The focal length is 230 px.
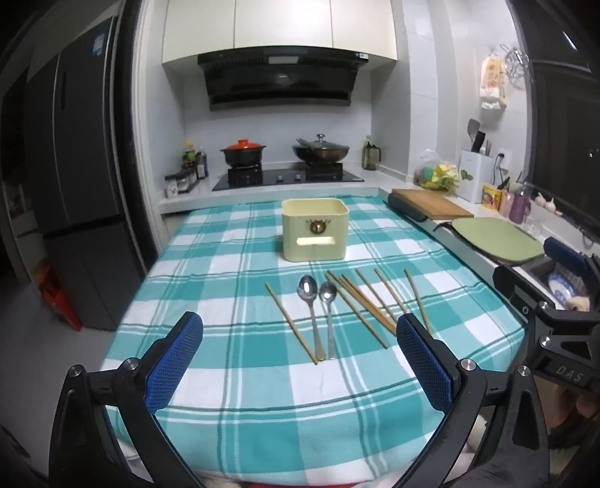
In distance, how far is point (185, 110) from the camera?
117.8 cm

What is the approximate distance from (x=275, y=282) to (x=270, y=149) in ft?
3.824

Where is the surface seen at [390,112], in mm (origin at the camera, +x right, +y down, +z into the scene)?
(548, -805, 1127)

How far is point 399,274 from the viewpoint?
0.516 m

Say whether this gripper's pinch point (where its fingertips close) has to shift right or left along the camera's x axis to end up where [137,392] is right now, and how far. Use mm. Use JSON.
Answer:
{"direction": "left", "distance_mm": 51}

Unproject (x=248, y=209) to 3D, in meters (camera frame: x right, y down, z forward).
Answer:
(-0.202, -0.158, 0.920)

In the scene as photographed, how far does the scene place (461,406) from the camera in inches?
1.75

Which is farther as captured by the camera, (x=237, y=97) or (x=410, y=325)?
(x=237, y=97)

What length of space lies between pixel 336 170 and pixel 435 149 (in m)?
0.590

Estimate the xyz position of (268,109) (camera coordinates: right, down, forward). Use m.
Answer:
(-0.189, -0.886, 1.276)

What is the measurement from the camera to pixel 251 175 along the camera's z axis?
3.837 feet

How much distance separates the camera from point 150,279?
50.8 cm

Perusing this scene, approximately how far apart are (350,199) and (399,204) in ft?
0.775

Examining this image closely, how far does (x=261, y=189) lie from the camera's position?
3.301ft

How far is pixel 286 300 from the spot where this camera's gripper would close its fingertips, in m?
0.329

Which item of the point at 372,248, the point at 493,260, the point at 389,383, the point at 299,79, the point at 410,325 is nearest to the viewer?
the point at 410,325

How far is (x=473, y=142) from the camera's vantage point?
2.547 feet

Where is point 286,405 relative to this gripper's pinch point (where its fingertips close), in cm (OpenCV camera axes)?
(-1.5, 17.3, 12.6)

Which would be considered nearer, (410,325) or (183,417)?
(410,325)

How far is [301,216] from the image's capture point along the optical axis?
1.711 ft

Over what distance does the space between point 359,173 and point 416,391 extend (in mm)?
1242

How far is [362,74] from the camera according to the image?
122.1cm

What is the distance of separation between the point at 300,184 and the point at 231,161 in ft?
1.305

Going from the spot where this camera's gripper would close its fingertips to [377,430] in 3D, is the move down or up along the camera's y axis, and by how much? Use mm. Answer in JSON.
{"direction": "down", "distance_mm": 195}

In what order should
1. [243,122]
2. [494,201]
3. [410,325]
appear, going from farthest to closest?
[243,122] > [494,201] > [410,325]

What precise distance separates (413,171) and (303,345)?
1118mm

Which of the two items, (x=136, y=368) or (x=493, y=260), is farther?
(x=493, y=260)
